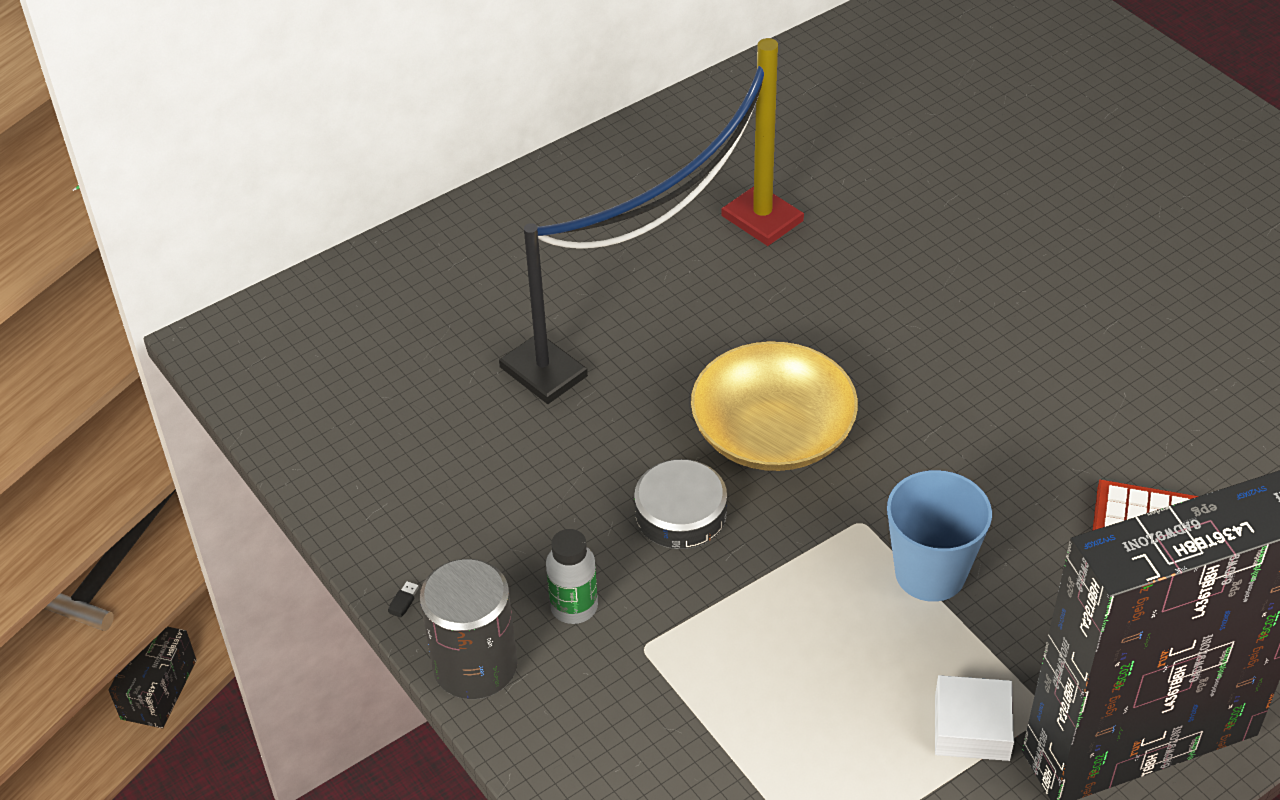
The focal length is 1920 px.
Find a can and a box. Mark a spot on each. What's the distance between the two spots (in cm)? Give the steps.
Can: at (469, 628), depth ~ 157.4 cm
Box: at (974, 718), depth ~ 159.3 cm
Gap across the image ~ 42.4 cm
Depth gap = 159.3 - 157.4 = 1.9 cm
Total distance = sqrt(gap across the image**2 + depth gap**2) = sqrt(42.4**2 + 1.9**2) = 42.4 cm
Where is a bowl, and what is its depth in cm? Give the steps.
Pixel: (774, 405)
Opposite edges: (691, 406), (857, 406)
Apparent span = 857 - 691 = 166 px
Physical span ~ 15.8 cm
Depth = focal length * physical span / apparent span = 1920 * 15.8 / 166 = 182.7 cm
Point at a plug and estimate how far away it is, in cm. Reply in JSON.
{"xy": [403, 599], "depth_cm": 171.7}
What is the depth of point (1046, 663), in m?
1.501
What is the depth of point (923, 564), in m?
1.660
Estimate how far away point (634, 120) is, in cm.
217.2
